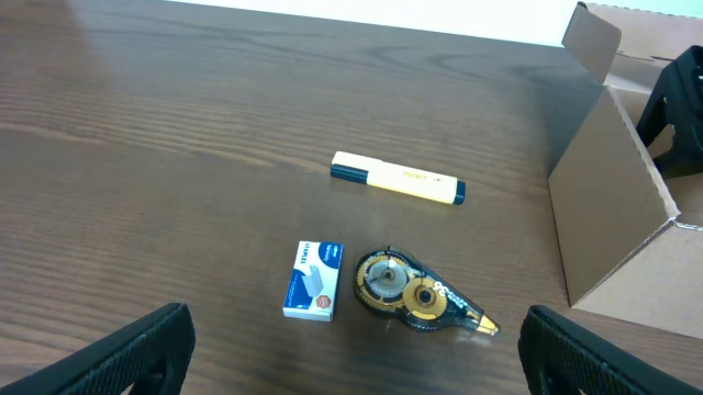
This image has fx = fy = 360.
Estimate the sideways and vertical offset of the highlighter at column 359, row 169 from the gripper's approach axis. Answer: 0.2 inches right and 1.6 inches down.
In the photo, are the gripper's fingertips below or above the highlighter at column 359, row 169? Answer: Below.
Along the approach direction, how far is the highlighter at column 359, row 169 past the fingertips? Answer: About 8.5 inches.
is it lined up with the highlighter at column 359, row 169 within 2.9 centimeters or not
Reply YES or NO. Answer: NO.
